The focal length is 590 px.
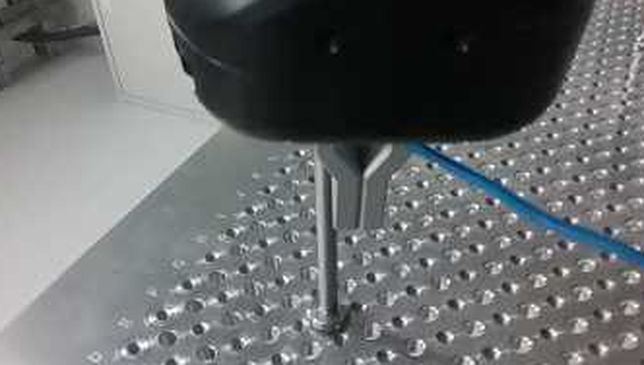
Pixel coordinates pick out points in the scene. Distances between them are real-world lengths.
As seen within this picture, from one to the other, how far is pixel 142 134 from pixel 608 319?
1.51m

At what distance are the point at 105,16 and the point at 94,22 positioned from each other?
1.354 feet

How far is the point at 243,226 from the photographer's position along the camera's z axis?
0.32 m

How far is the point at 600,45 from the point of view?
1.573ft

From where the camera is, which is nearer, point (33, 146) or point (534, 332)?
point (534, 332)

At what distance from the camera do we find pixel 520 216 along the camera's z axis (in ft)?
1.05

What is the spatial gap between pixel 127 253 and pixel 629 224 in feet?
0.87

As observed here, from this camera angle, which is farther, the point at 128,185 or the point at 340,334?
the point at 128,185

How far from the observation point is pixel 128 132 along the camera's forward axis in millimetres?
1634

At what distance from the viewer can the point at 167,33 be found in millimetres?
1525

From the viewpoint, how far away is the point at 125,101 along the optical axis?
5.800 feet

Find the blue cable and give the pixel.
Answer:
(565, 232)

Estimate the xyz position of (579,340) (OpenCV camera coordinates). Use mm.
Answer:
(111, 68, 257)

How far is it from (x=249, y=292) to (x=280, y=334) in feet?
0.10

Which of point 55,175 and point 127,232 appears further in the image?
point 55,175

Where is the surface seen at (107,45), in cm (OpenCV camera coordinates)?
(-60.1, -38.4, 164.9)

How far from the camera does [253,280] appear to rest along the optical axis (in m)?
0.29

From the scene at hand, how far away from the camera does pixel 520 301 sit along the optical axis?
0.28 metres
